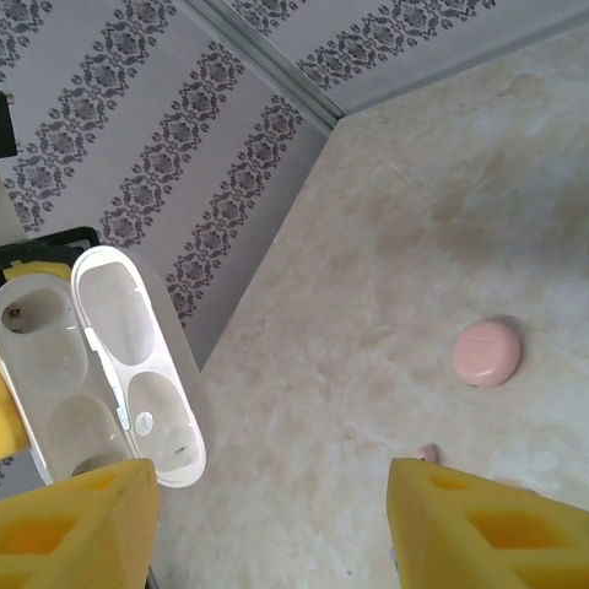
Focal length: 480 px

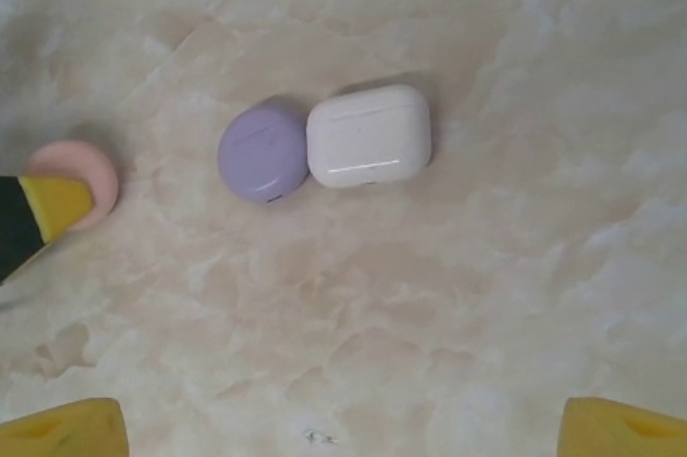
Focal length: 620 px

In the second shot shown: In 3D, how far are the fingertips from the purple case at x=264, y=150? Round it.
About 0.22 m
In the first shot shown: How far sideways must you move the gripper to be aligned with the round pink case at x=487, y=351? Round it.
0.15 m to the right
